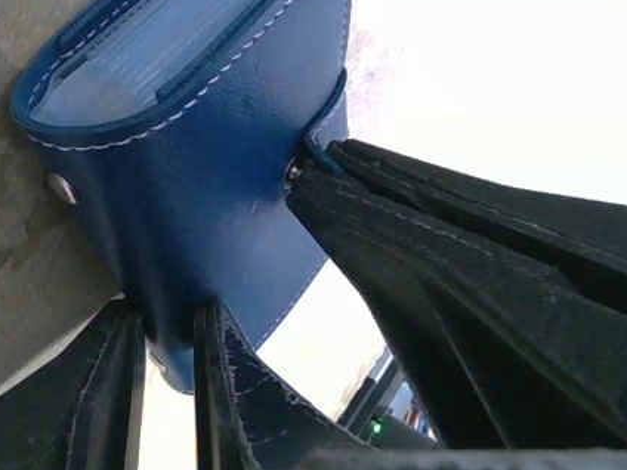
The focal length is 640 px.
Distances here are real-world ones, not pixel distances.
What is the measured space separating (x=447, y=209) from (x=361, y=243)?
0.059 feet

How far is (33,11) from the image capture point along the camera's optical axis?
0.308ft

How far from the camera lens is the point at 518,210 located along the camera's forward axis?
0.393ft

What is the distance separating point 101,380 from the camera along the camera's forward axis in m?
0.089

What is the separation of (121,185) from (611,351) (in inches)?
2.99

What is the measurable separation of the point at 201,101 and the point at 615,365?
0.232ft

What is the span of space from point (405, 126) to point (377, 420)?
349mm

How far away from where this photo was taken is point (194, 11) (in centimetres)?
10.9

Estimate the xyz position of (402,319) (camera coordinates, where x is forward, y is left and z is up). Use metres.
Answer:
(0.141, -0.018, -0.018)

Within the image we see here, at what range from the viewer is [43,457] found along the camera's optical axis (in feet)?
0.188

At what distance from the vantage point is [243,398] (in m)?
0.086

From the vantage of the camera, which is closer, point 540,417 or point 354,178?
point 540,417

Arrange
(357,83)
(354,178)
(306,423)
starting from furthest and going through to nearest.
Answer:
(357,83) → (354,178) → (306,423)

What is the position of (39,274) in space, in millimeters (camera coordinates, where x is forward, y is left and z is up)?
(123, 55, -8)

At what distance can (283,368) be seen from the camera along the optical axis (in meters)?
0.323

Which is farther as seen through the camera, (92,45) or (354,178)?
(354,178)

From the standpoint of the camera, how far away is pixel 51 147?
0.307 feet

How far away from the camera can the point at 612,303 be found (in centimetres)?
11.0

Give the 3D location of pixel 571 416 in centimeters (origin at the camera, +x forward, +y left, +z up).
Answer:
(10.2, -3.7, -2.6)

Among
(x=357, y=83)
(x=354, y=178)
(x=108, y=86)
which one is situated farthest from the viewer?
(x=357, y=83)

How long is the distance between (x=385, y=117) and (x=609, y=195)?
18.44 inches

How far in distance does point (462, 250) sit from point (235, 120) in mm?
46
